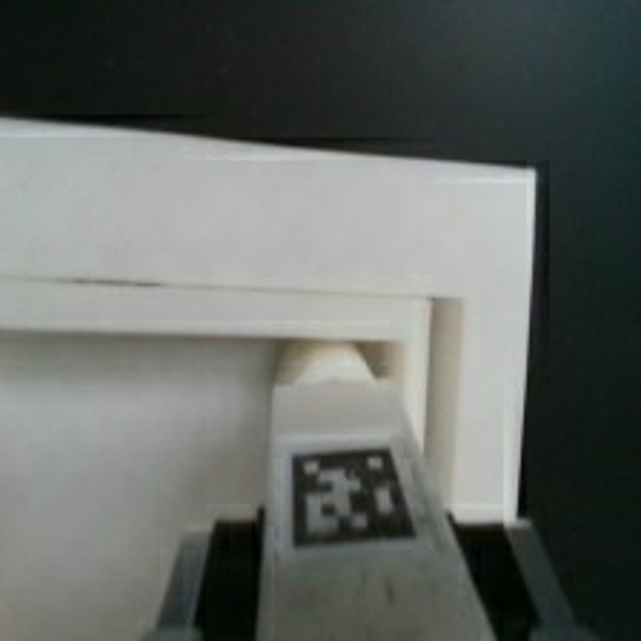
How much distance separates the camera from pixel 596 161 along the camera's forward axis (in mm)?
153

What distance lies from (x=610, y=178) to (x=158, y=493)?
0.525ft

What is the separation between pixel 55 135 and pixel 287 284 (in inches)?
2.15

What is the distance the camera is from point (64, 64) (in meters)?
0.12

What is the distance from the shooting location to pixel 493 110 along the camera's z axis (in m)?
0.15

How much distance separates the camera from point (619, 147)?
154 millimetres

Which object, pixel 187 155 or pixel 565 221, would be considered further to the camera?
pixel 565 221

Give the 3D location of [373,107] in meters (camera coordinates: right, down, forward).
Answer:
(0.015, -0.036, 0.139)

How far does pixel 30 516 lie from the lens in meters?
0.14

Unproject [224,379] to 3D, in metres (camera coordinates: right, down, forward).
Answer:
(-0.031, 0.011, 0.139)

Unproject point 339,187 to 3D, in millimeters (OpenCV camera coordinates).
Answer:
(3, -18, 111)

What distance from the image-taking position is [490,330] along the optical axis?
122mm

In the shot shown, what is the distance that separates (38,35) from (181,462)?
0.08 meters

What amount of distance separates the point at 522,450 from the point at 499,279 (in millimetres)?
56

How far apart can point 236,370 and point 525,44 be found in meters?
0.11

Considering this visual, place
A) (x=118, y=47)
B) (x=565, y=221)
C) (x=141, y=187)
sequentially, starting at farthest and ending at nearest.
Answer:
(x=565, y=221) → (x=118, y=47) → (x=141, y=187)

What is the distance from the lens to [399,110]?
0.462ft

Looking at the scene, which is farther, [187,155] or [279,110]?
[279,110]

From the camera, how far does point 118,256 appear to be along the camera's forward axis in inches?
4.14

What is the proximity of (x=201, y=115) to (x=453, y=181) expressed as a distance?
0.07 metres

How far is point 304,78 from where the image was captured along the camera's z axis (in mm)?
135

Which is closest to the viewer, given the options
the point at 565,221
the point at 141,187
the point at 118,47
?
the point at 141,187

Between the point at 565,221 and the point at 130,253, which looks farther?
the point at 565,221
